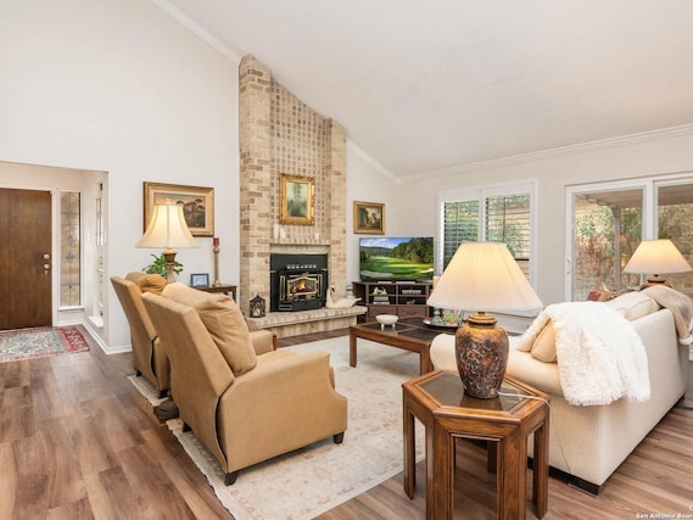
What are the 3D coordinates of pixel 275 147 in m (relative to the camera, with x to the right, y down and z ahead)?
(-1.03, -1.64, 5.95)

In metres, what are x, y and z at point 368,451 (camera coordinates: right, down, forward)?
(0.13, 1.14, 2.41)

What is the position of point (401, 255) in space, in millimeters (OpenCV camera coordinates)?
(892, -79, 6577)

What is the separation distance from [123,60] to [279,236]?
282 centimetres

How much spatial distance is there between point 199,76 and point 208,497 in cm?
503

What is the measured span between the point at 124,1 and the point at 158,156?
1783 millimetres

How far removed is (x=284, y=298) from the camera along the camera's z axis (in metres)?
5.85

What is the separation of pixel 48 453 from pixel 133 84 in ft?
13.4

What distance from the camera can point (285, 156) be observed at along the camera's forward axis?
6065 mm

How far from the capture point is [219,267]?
5558 mm

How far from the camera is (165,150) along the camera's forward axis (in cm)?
506

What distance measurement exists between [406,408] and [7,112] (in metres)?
4.84

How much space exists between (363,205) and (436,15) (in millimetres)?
3502

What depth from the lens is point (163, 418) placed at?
2820 millimetres

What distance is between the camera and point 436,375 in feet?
6.82

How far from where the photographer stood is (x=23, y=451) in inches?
95.6

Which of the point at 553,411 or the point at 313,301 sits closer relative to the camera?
the point at 553,411

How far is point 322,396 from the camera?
237 centimetres

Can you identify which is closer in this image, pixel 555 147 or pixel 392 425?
pixel 392 425

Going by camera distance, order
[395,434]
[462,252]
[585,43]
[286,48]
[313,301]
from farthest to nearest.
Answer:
1. [313,301]
2. [286,48]
3. [585,43]
4. [395,434]
5. [462,252]

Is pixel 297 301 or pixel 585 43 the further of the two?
pixel 297 301

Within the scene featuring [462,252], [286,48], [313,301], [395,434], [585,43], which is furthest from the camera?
[313,301]

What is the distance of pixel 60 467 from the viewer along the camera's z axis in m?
2.25
